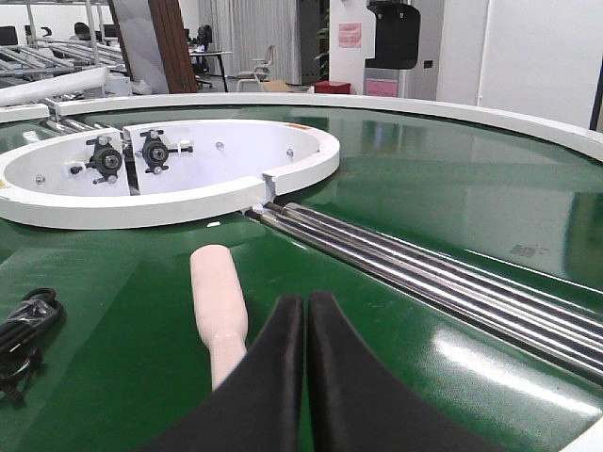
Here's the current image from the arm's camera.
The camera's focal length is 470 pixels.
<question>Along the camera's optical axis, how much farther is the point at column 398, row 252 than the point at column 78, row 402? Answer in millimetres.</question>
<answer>213 mm</answer>
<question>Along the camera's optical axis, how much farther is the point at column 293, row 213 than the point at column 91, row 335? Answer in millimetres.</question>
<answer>261 mm</answer>
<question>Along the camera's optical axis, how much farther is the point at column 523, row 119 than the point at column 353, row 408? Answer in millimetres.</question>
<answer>1067 mm</answer>
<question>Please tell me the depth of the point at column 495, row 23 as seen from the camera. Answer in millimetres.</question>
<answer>3198 mm</answer>
